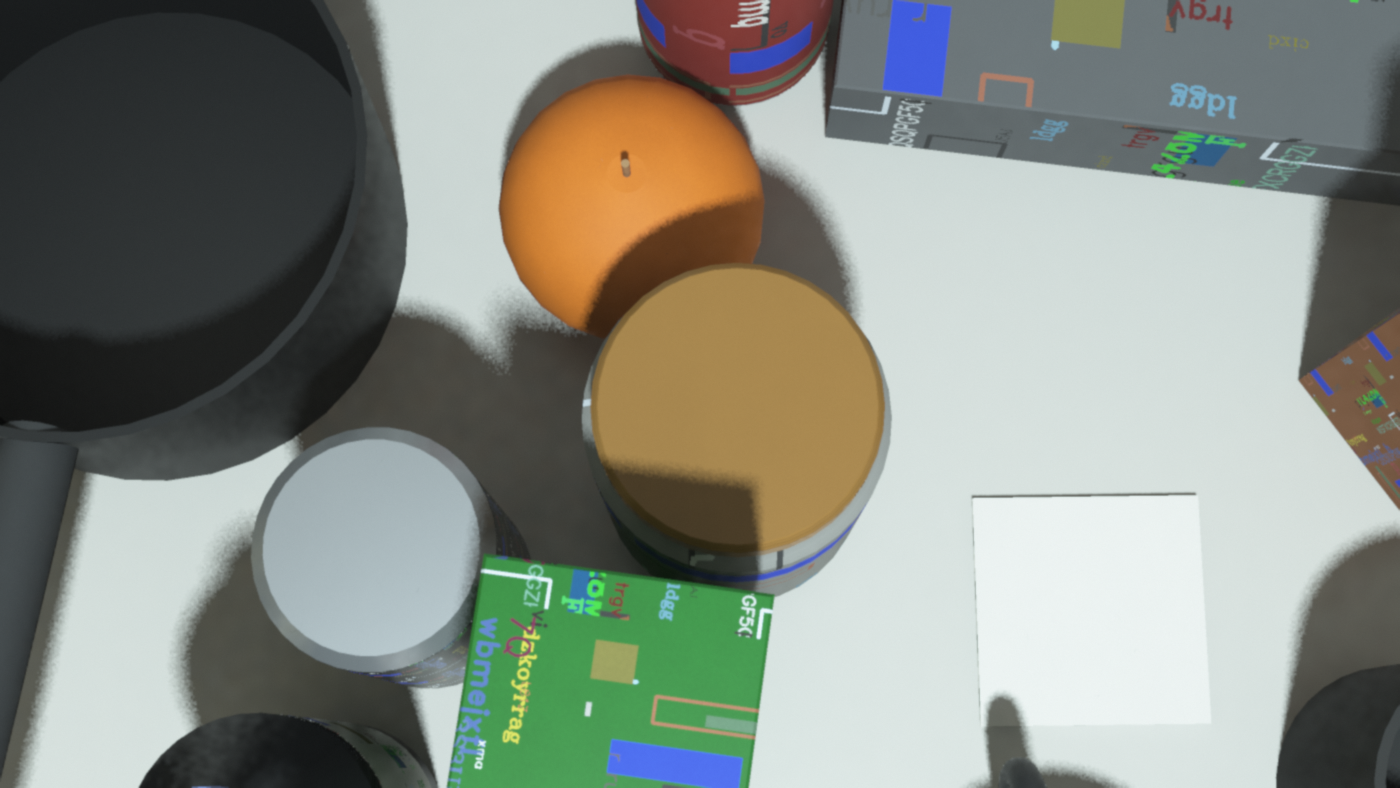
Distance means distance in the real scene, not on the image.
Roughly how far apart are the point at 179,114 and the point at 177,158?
0.016m

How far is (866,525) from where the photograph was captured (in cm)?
65.3

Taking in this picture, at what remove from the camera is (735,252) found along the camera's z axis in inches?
24.08

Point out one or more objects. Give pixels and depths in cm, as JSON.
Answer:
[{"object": "tile", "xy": [1090, 611], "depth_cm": 64.4}, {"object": "can", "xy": [379, 555], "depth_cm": 53.0}]

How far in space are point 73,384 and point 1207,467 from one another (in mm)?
376

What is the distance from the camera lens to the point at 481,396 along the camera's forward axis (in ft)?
2.171

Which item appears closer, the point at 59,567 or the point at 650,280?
the point at 650,280

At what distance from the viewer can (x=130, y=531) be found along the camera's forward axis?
65.4cm

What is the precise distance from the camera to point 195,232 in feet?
2.194

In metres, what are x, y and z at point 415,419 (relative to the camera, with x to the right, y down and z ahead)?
(-0.094, 0.008, 0.661)

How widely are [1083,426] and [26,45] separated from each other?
37.7cm

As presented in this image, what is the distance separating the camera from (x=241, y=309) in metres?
0.664

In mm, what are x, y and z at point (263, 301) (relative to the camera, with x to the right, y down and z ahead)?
(-146, -31, 664)

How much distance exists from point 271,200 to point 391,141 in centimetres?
4.5

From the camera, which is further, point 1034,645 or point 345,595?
point 1034,645

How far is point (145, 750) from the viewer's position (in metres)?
0.641

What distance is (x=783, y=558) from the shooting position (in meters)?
0.536

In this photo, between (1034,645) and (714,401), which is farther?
(1034,645)
